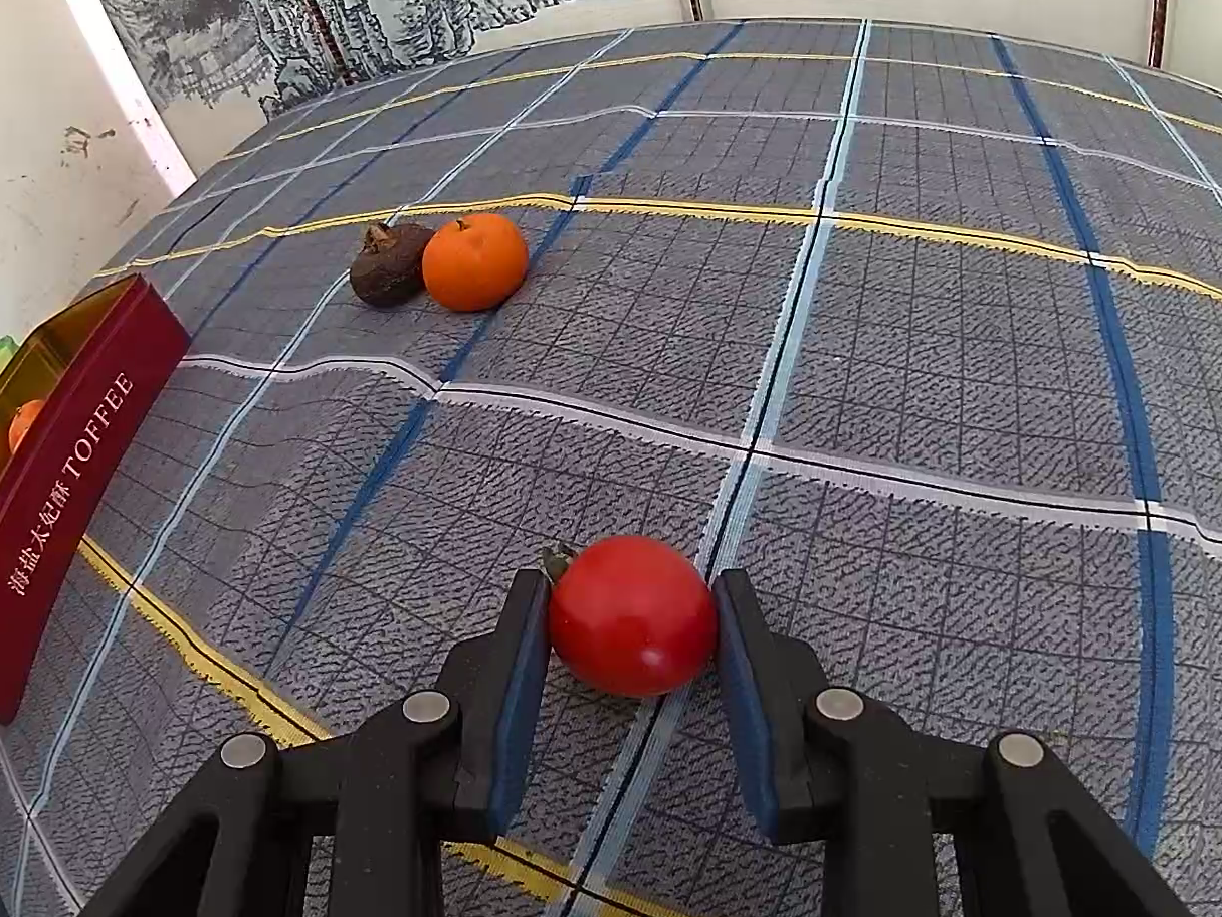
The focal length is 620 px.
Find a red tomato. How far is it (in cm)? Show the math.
Location: (630, 607)
Opposite edges: (632, 536), (632, 696)
Size in pixels = 696 - 536 = 160 px
True size: about 3.0 cm
Distance = focal length * true size / size in pixels = 620 * 3.0 / 160 = 11.6 cm
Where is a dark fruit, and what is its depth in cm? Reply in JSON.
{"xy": [384, 276], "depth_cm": 22.3}
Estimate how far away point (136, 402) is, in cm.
23.7
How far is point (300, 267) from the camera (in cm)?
29.1
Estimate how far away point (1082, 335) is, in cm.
15.0
